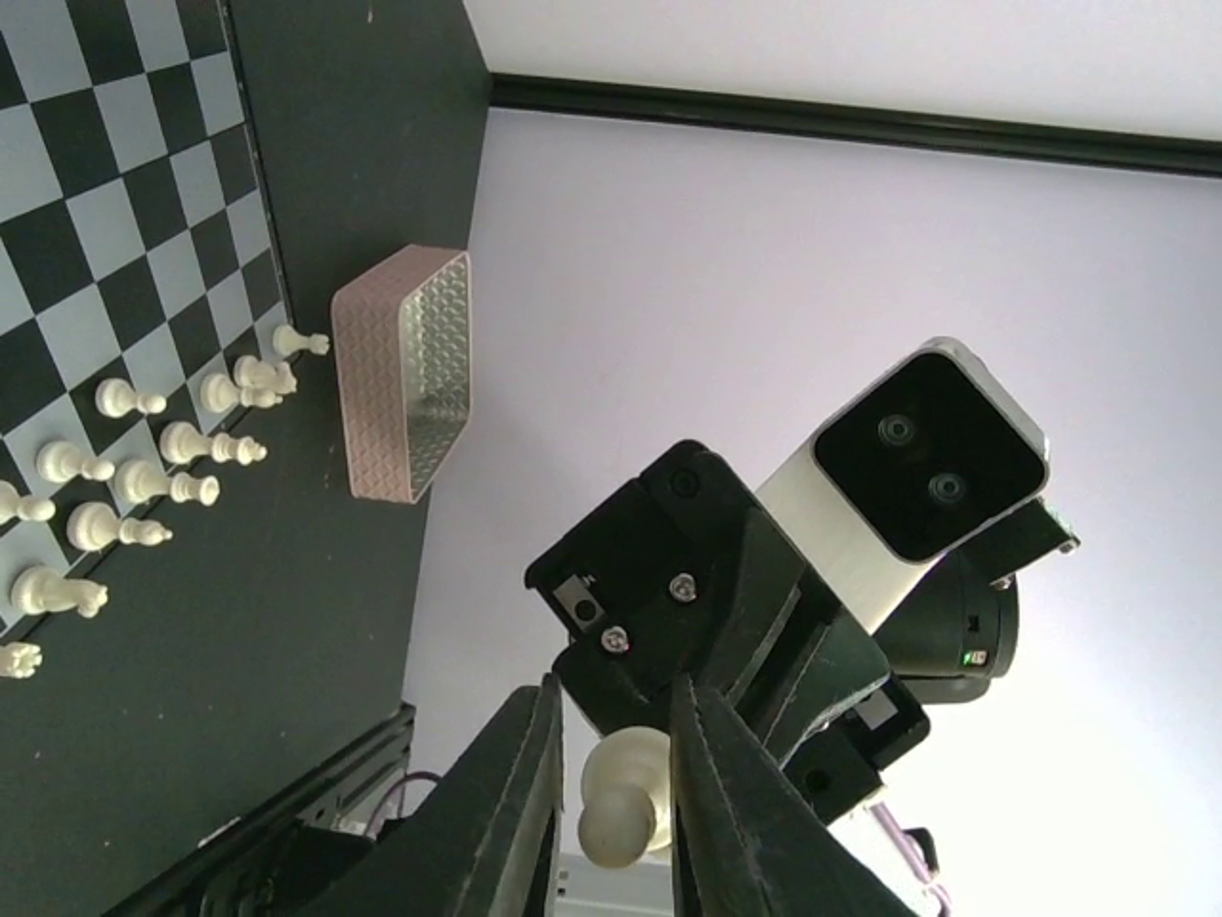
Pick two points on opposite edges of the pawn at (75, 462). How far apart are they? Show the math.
Actual size ≈ 2.9 cm
Opposite edges: (37, 462), (111, 462)
Size in pixels = 111 - 37 = 74 px
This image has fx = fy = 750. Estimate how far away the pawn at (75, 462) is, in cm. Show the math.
Depth = focal length · actual size / size in pixels = 750 · 2.9 / 74 = 29.4 cm
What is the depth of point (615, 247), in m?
0.88
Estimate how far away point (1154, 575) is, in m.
0.82
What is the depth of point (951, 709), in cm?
81.6
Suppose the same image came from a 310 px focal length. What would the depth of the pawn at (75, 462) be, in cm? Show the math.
Depth = focal length · actual size / size in pixels = 310 · 2.9 / 74 = 12.1 cm
